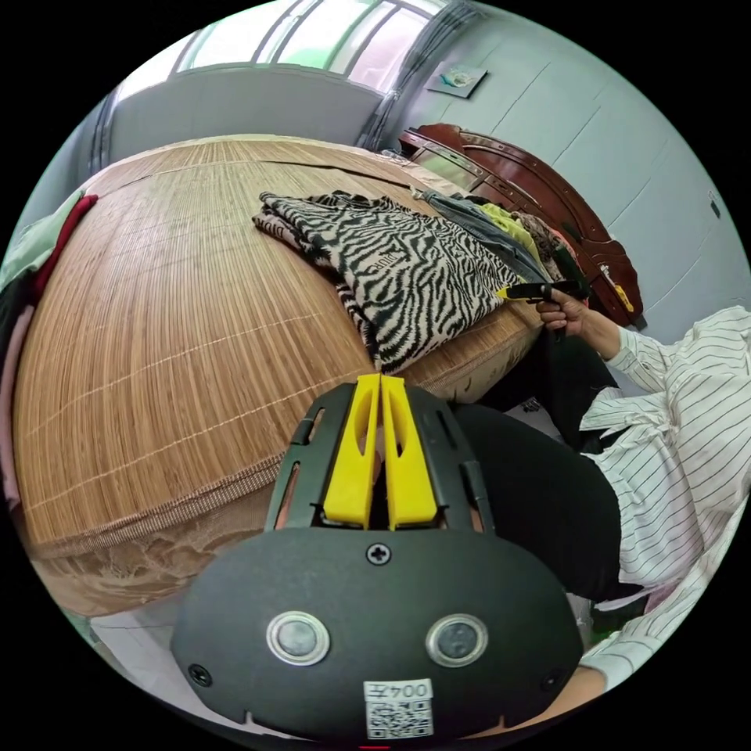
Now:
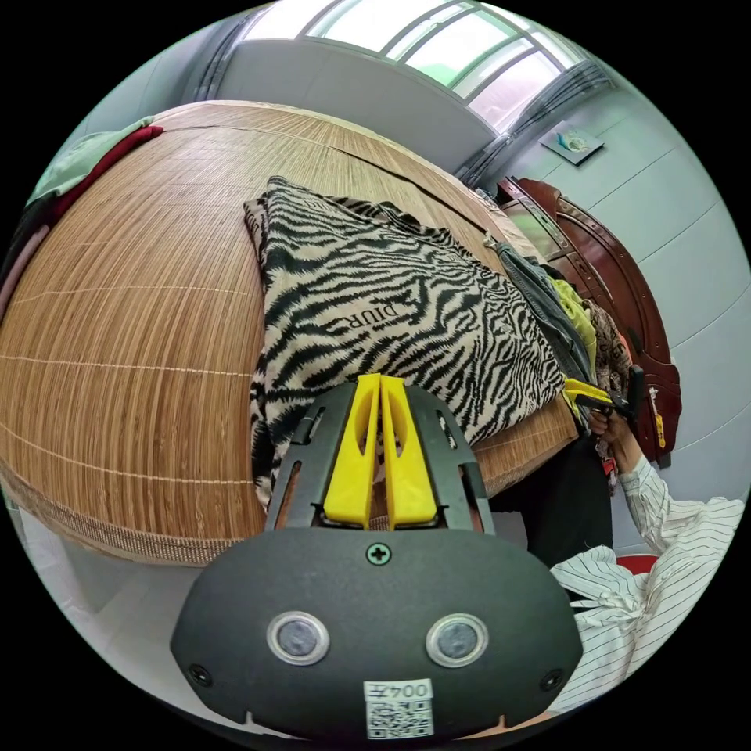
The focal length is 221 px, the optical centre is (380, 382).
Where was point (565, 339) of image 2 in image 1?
[508, 248]
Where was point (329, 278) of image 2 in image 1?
[347, 247]
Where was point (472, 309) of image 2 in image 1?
[433, 246]
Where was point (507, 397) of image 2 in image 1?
[482, 293]
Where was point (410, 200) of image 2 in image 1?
[346, 183]
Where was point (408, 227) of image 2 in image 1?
[361, 204]
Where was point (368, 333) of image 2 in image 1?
[389, 269]
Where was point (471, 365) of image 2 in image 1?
[452, 277]
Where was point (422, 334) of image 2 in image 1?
[416, 265]
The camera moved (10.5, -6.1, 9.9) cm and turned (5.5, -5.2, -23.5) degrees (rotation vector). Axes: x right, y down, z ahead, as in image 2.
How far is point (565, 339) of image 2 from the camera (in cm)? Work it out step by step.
In image 1: (508, 248)
Lens distortion: too large to triangulate
Depth by eye ≈ 51.4 cm
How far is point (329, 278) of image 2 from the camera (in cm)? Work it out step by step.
In image 1: (347, 247)
Lens distortion: too large to triangulate
Depth by eye ≈ 20.2 cm
